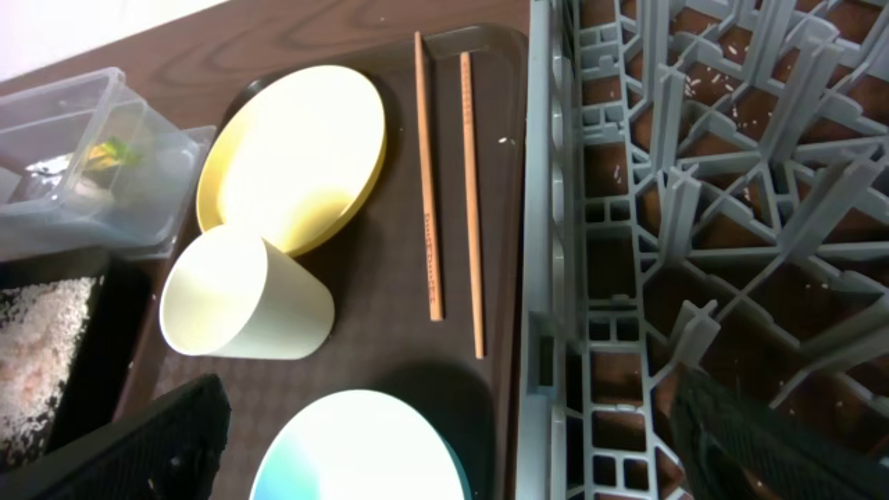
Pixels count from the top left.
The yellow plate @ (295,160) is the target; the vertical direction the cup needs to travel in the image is up.
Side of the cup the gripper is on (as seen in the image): right
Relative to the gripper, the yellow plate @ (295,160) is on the left.
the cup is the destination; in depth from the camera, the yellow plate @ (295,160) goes closer
